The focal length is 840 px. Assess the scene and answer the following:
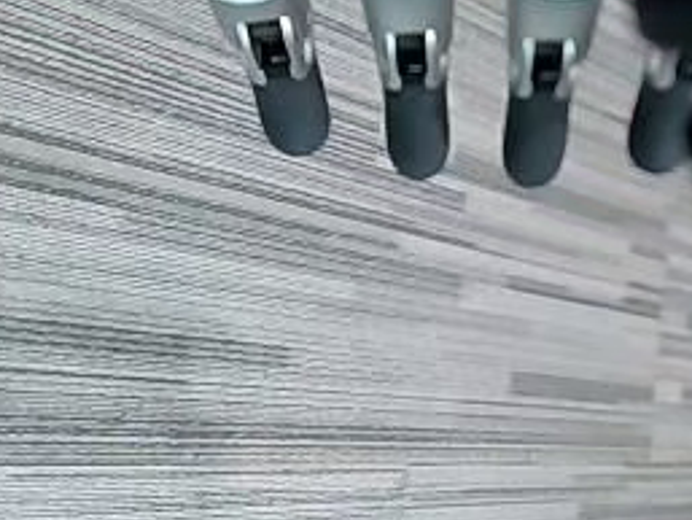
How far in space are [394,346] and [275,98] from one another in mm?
738

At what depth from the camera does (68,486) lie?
2.330 ft

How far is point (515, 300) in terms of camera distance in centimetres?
99.2

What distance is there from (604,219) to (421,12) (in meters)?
1.003

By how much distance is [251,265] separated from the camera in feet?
2.635

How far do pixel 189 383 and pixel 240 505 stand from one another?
123 mm

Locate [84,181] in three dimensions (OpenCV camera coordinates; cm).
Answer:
(-19.4, -5.9, 72.4)

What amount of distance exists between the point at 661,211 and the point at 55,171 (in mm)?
808

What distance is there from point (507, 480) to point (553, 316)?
0.691ft

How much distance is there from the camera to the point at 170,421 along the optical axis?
0.756 m

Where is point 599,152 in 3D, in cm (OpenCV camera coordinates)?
(33.5, -14.5, 108.6)

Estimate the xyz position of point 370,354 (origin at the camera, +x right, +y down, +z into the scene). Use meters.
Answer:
(0.027, 0.097, 0.871)

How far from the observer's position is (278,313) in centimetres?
81.6

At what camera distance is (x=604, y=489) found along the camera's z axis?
107.7cm

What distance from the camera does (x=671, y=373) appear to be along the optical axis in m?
1.171

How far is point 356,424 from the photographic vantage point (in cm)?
86.0

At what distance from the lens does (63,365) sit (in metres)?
0.711

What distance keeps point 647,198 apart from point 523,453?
0.419m
